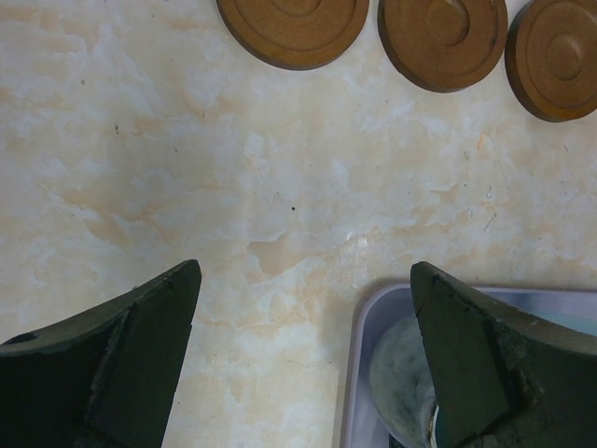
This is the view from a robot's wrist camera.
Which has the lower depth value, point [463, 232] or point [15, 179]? point [15, 179]
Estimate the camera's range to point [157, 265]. 9.6 inches
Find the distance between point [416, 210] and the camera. 11.4 inches
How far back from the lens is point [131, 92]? 9.3 inches
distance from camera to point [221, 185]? 9.9 inches
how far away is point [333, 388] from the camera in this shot 11.0 inches
